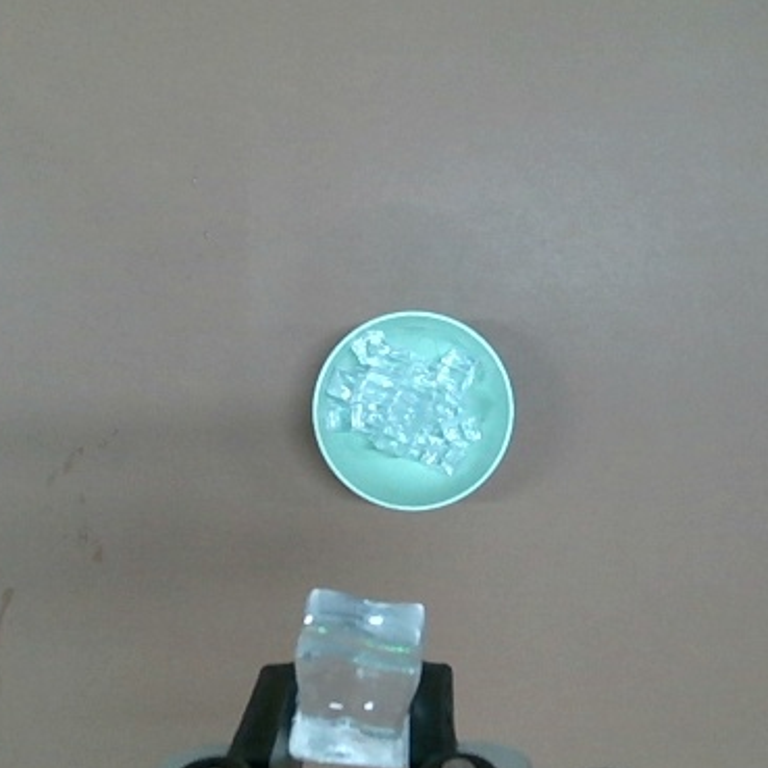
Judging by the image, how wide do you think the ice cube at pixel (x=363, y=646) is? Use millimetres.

22 millimetres.

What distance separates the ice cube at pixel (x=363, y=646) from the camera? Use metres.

0.15 metres.

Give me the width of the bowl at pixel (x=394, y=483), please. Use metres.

0.14 metres.

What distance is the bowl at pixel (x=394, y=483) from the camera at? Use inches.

22 inches.

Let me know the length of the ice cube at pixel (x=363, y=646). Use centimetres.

3 centimetres.

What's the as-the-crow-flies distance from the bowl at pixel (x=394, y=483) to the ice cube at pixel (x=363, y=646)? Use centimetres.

42 centimetres.

